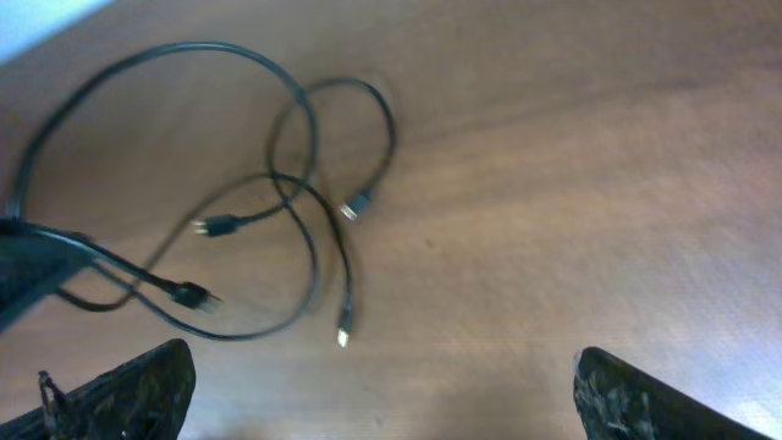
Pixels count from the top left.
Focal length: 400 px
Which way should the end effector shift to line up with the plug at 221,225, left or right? left
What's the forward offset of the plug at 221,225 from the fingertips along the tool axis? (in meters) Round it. 0.33
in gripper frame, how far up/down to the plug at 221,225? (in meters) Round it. down 0.12
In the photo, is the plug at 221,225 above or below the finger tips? above
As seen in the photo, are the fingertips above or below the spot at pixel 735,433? above
